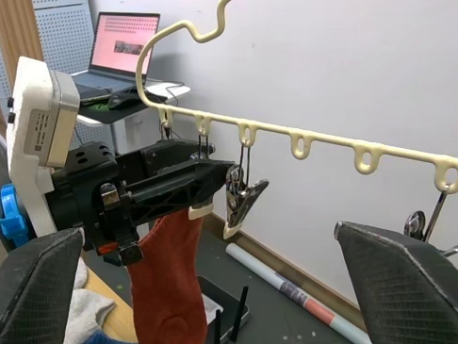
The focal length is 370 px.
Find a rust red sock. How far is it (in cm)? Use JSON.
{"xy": [170, 317], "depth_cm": 35.0}
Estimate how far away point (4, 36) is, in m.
0.421
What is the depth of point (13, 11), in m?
0.411
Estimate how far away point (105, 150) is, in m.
0.209
